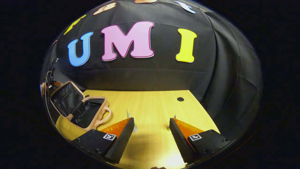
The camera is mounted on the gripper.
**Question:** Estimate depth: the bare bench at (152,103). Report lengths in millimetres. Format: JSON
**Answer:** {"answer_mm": 500}

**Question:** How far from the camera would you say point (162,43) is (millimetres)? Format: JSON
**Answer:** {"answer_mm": 407}

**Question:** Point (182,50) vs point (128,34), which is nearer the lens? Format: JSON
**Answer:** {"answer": "point (128,34)"}

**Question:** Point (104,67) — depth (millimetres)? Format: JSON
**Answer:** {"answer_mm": 458}

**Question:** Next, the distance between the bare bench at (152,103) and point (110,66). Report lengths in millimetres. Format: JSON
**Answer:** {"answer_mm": 413}

